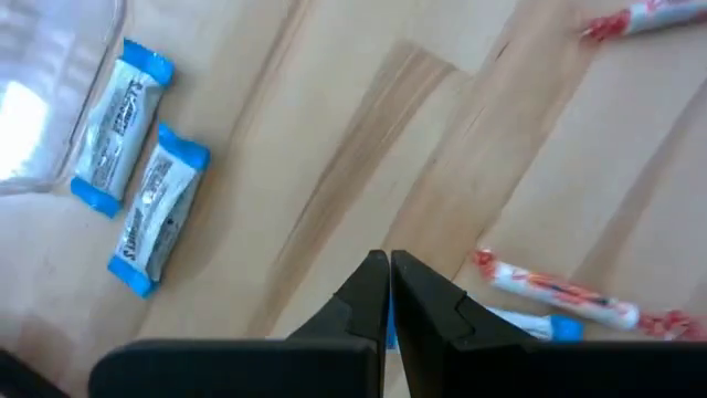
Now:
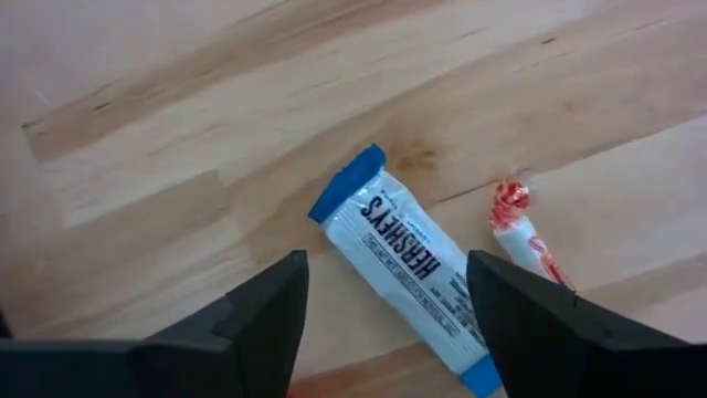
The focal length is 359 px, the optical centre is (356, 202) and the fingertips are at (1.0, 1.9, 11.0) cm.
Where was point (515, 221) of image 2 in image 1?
[496, 272]
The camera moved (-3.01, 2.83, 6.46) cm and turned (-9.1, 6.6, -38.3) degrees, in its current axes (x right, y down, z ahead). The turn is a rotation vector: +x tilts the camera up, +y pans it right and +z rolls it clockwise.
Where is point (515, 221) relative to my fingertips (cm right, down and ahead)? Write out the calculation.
Same point in image 1: (496, 272)
Lens distortion: small
Corrected for the turn = (496, 272) rotated by (9.1, -6.6, 38.3) degrees = (399, 271)
Parallax in x = 399 − 515 = -116 px
Pixels from centre = 399 − 356 = 43 px
Depth = (focal length × move right − pixels from centre × move ahead) ÷ parallax = (359 × (-3.01) − 43 × 6.46) ÷ (-116) = (-1080.59 − 277.78) ÷ (-116) = -1358.37 ÷ (-116) = 11.7 cm
Right of the camera = (x − centre x) × depth ÷ focal length = (515 − 356) × 11.7 ÷ 359 = 5.2 cm
Down from the camera = (y − centre y) × depth ÷ focal length = (221 − 202) × 11.7 ÷ 359 = 0.6 cm
From the fingertips = (right, down, depth) − fingertips = (5.2, 0.6, 11.7) − (1.0, 1.9, 11.0) = (4.2, -1.3, 0.7) cm
Would the fingertips close on that exact spot? maybe
